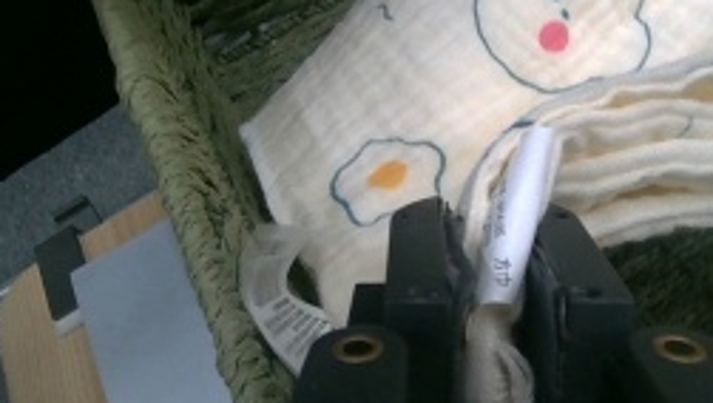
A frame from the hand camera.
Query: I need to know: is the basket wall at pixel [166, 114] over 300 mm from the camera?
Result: nope
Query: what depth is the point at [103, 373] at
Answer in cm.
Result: 25.0 cm
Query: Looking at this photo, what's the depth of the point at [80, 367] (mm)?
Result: 269 mm
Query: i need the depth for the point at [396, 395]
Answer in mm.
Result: 62 mm
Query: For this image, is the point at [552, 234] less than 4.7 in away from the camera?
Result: yep
